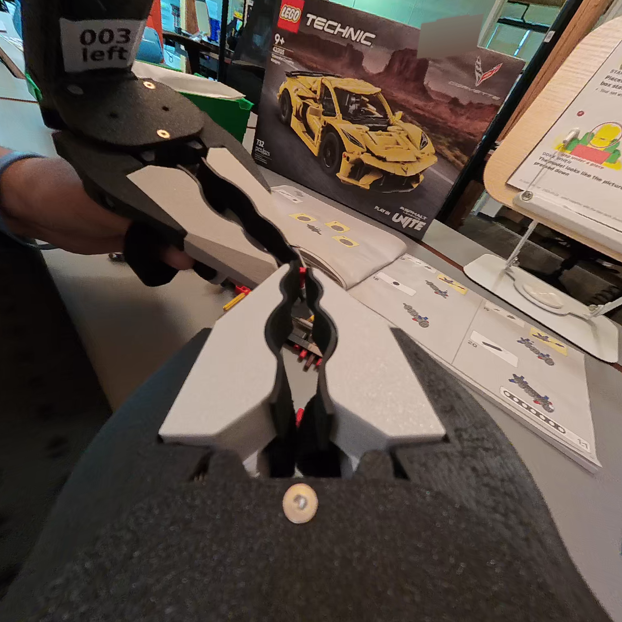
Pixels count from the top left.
From the camera, how far is the surface at 446,108? A rough figure will do. About 42 centimeters.
Answer this for the image: the surface at 610,68 closer to the camera than the surface at 339,205? Yes.
Compute the depth of the surface at 480,102 in camera coordinates. A rough figure will do. About 40 centimeters.
Find the distance between the surface at 5,109 and the camera. A rough figure will do. About 45 centimeters.
Which is the far one, the surface at 570,116 or the surface at 499,279? The surface at 499,279.
If you stretched a string from the surface at 610,68 straight to the surface at 339,205, how long would it be? A rough figure will do. About 38 centimeters.
